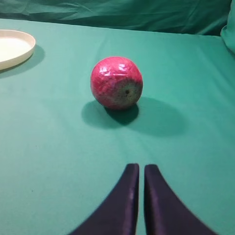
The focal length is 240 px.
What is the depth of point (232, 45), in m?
0.527
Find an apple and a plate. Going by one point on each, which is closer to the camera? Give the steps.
Apple: at (116, 81), depth ≈ 31.1 cm
Plate: at (23, 46), depth ≈ 49.6 cm
Depths: 31.1 < 49.6
Answer: apple
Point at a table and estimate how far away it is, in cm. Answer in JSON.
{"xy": [189, 162], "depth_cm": 29.0}
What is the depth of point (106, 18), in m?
0.634
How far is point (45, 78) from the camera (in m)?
0.417
